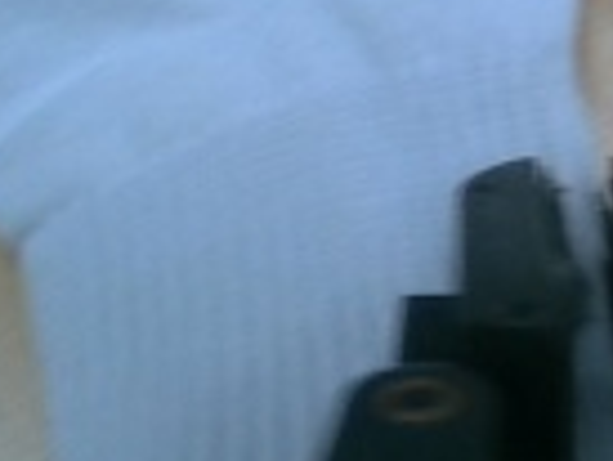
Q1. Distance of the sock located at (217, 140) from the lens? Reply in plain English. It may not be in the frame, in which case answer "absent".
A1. The sock located at (217, 140) sits about 0.108 m away.

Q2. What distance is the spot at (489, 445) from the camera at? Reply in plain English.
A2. 0.064 m from the camera.

